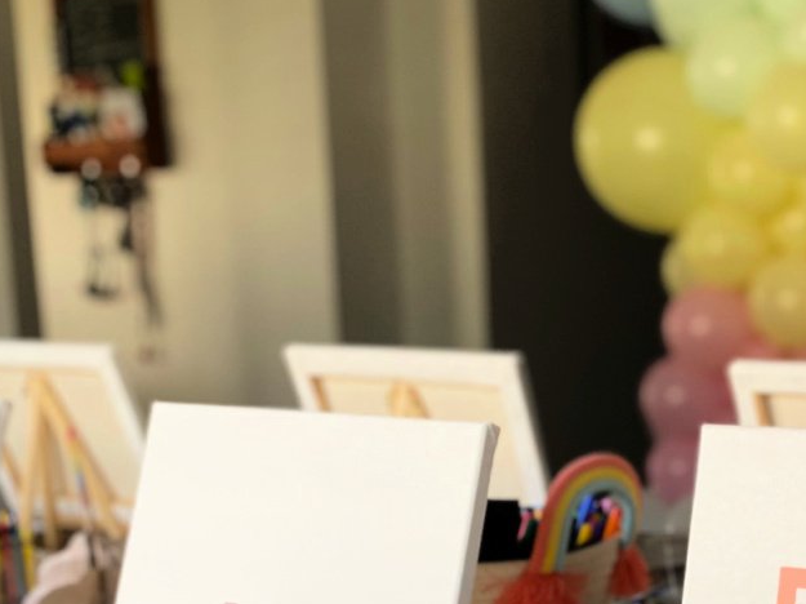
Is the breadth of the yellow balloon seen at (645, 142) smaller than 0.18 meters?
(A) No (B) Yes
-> (A) No
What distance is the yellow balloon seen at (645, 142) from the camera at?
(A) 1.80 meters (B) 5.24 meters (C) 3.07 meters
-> (C) 3.07 meters
